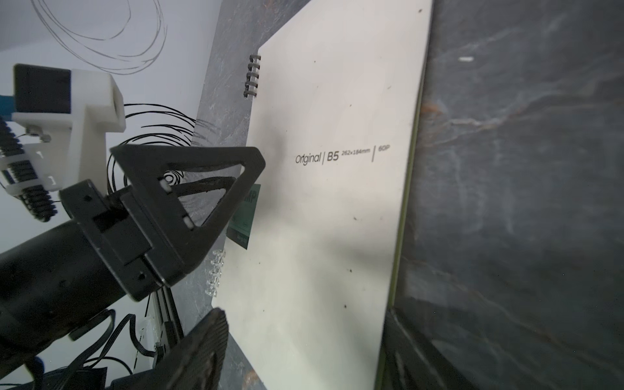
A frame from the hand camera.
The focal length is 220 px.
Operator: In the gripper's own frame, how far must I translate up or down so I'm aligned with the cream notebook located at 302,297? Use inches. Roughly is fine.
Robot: down by 1 in
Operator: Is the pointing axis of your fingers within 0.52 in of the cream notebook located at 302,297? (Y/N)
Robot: N
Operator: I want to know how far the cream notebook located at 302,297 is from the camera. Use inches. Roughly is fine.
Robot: 5 in
